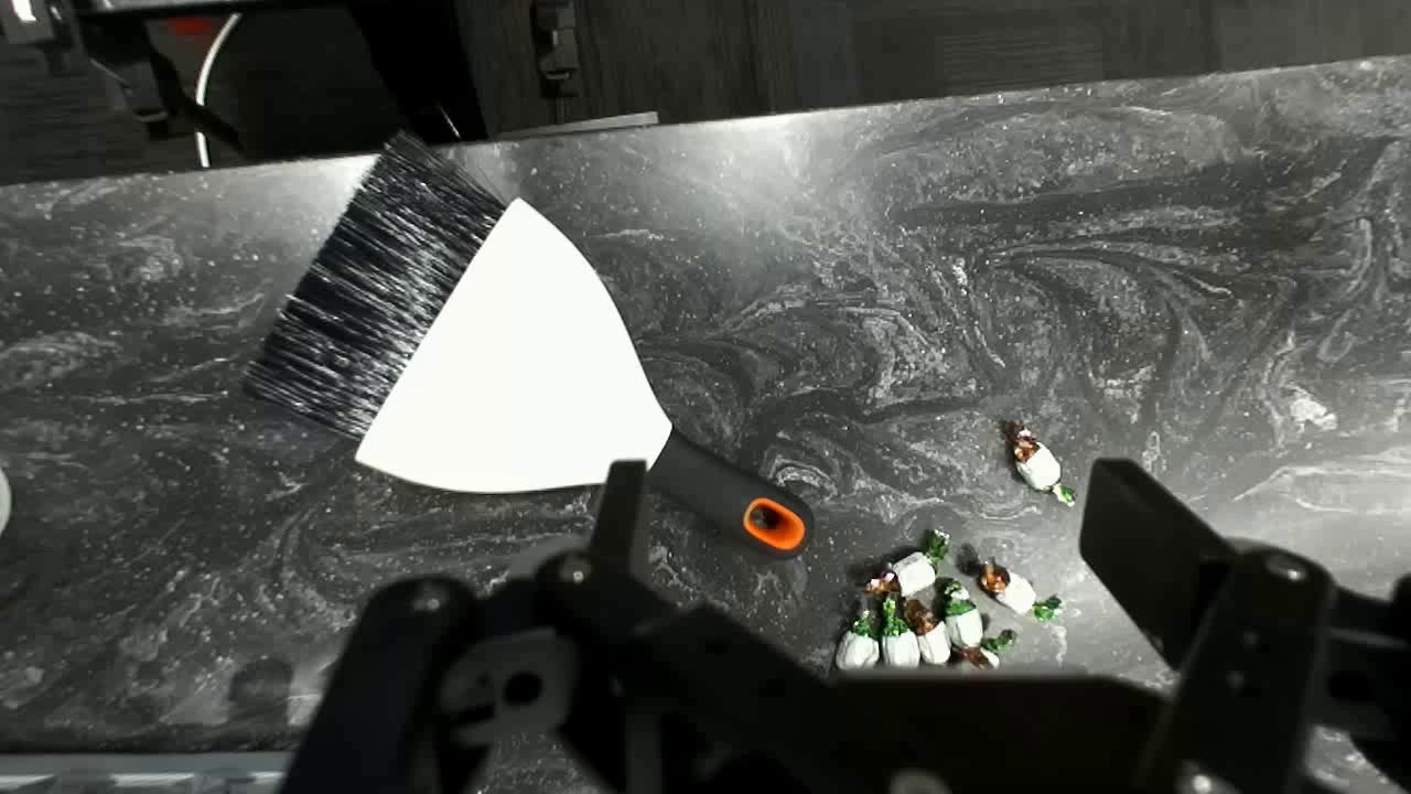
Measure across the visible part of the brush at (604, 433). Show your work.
True size ≈ 28.1 cm
Edges: (317, 254), (796, 553)
Size in pixels = √((796 - 317)² + (553 - 254)²) = 565 px
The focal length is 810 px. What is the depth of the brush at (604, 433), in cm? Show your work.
Distance from the camera = focal length × true size / size in pixels = 810 × 28.1 / 565 = 40.3 cm
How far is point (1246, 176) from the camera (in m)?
0.50
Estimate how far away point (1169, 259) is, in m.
0.50
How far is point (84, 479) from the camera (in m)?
0.38
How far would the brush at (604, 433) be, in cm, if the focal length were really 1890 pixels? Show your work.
Distance from the camera = focal length × true size / size in pixels = 1890 × 28.1 / 565 = 94.0 cm
